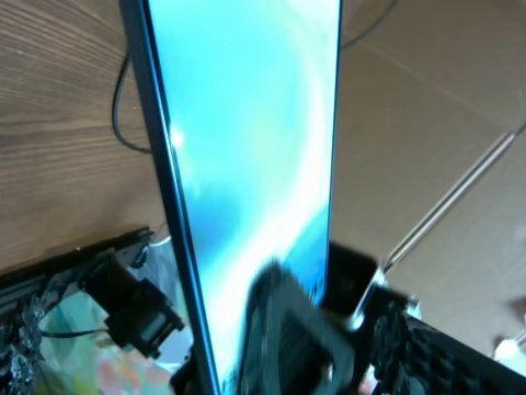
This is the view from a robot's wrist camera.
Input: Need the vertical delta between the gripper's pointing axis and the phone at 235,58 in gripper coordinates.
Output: Up: 2.5 in.
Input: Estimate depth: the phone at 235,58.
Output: About 3.4 in.
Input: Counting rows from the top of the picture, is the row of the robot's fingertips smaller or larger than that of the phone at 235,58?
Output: Larger.
